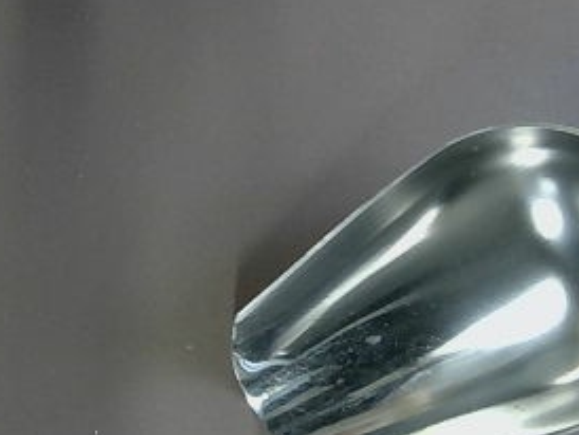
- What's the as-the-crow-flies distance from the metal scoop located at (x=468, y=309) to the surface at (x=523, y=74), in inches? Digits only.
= 3.3
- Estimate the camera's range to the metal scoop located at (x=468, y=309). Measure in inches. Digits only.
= 12.2
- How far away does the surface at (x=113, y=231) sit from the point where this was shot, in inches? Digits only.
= 13.0
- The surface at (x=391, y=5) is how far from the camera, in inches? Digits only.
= 13.0
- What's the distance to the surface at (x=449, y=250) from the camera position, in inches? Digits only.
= 12.1
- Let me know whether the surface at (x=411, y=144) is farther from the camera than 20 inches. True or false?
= false
